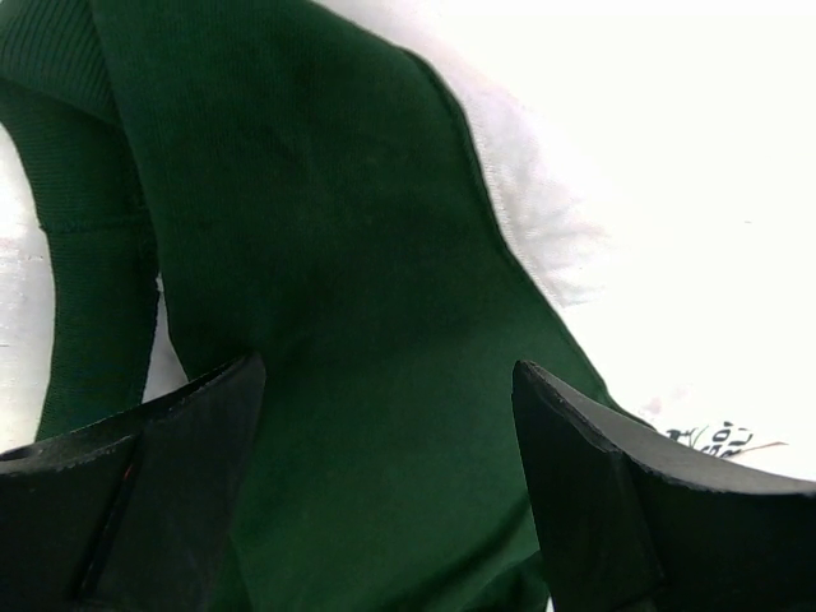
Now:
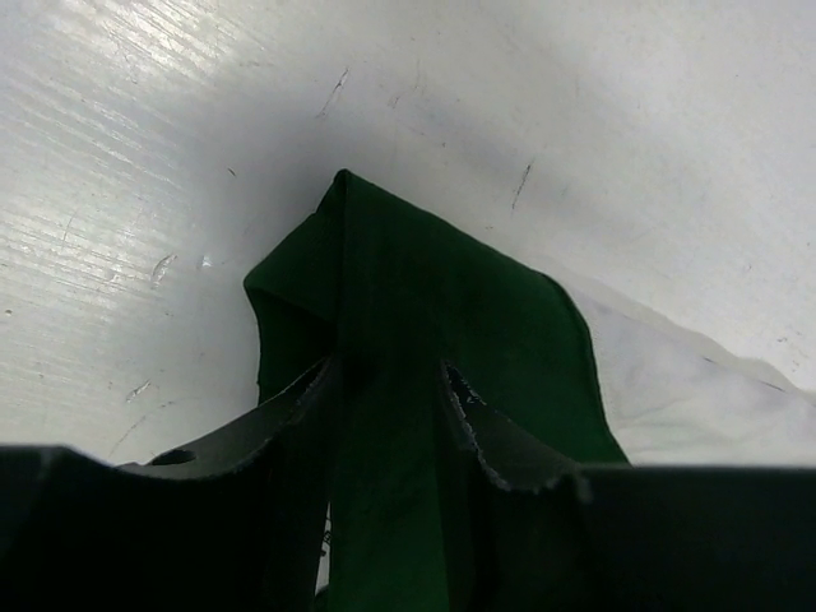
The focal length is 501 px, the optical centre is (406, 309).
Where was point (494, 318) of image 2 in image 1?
[335, 91]
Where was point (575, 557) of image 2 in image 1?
on the gripper
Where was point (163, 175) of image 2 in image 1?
out of view
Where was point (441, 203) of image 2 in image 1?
out of view
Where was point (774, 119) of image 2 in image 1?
out of view
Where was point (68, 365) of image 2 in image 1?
out of view
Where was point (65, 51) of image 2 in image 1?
out of view
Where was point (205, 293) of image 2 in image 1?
out of view
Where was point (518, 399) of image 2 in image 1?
[387, 202]
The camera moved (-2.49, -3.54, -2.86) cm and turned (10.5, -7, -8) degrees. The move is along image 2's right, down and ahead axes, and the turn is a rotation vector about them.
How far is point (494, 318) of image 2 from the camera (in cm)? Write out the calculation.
Match in image 1: (335, 91)
Lens distortion: small
Without the rotation = (335, 91) rotated by (-10.5, 7, 8) degrees = (422, 191)
Parallax in y = 191 - 318 = -127 px
Pixels from centre = 191 - 309 = -118 px
Depth = (focal length * move down - pixels from centre * move ahead) / parallax = (501 * (-3.54) - (-118) * (-2.86)) / (-127) = (-1773.54 - 337.48) / (-127) = -2111.02 / (-127) = 16.6 cm
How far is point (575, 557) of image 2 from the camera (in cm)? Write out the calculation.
Match in image 1: it moves with the camera, so can't triangulate
Depth by eye ≈ 3.6 cm
